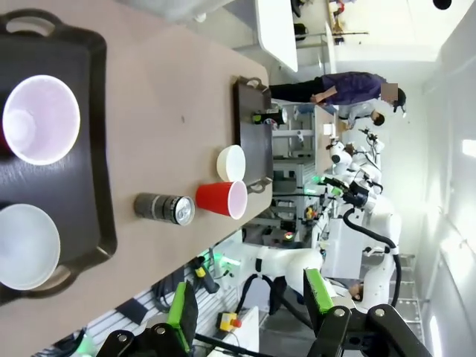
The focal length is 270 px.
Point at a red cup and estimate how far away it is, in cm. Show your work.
Position in the image: (225, 198)
Opposite edges: (221, 182), (221, 214)
Span in the image = 214 - 182 = 32 px
True span ≈ 8.7 cm
Depth = focal length × true span / span in the image = 270 × 8.7 / 32 = 73.4 cm
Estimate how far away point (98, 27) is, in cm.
39.7
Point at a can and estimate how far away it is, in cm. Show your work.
Position in the image: (175, 210)
Opposite edges: (163, 221), (165, 195)
Span in the image = √((165 - 163)² + (221 - 195)²) = 26 px
True span ≈ 5.1 cm
Depth = focal length × true span / span in the image = 270 × 5.1 / 26 = 53.0 cm
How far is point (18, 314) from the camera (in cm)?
30.0
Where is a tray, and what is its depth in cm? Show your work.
Position in the image: (251, 96)
Opposite edges: (251, 78), (255, 192)
Span in the image = √((255 - 251)² + (192 - 78)²) = 114 px
True span ≈ 46.6 cm
Depth = focal length × true span / span in the image = 270 × 46.6 / 114 = 110.4 cm
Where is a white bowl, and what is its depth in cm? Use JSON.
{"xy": [30, 245], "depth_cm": 31.5}
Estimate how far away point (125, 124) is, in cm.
52.0
